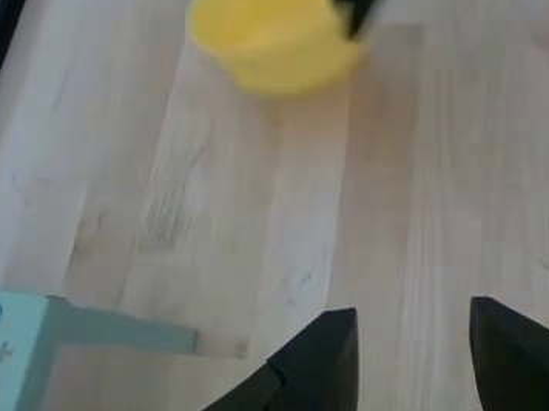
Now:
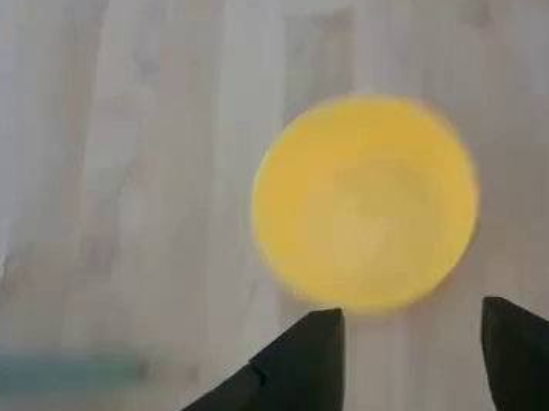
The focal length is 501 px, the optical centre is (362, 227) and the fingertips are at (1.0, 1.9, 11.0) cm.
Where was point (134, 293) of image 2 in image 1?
[194, 268]
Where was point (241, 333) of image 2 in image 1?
[288, 315]
